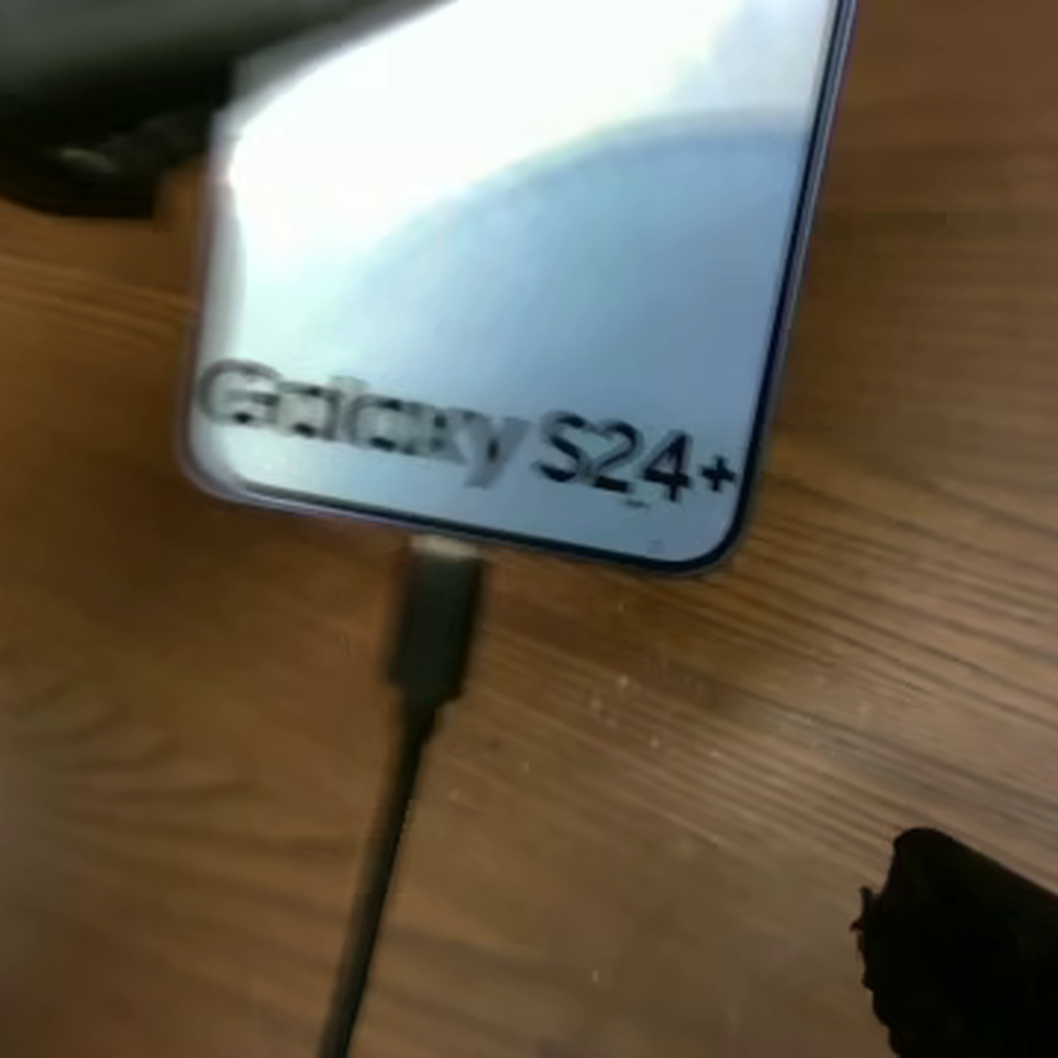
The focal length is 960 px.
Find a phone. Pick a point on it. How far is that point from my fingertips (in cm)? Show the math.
Where the fingertips would meet: at (425, 875), depth ~ 9.5 cm
Phone: at (515, 171), depth ~ 11.6 cm
Forward = object depth - fingertip depth = 11.6 - 9.5 = 2.1 cm
Right of the fingertips ~ 1.1 cm
Down from the fingertips ~ -7.8 cm
Distance = sqrt(forward**2 + right**2 + down**2) = sqrt(2.1**2 + 1.1**2 + (-7.8)**2) = 8.2 cm
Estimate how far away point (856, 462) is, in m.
0.267
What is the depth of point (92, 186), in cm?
15.3
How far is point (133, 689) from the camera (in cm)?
35.5
